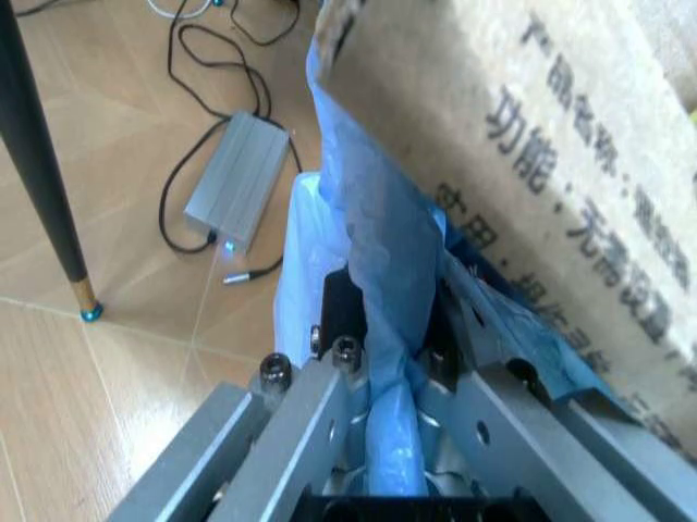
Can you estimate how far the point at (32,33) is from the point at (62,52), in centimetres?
8.2 cm.
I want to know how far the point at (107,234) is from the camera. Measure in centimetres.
69.5 cm.
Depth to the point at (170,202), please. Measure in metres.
0.749 m.
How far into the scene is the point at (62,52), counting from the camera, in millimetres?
834 mm.
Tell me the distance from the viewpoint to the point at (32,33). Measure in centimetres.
83.8 cm.
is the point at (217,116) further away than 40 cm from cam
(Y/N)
Y.
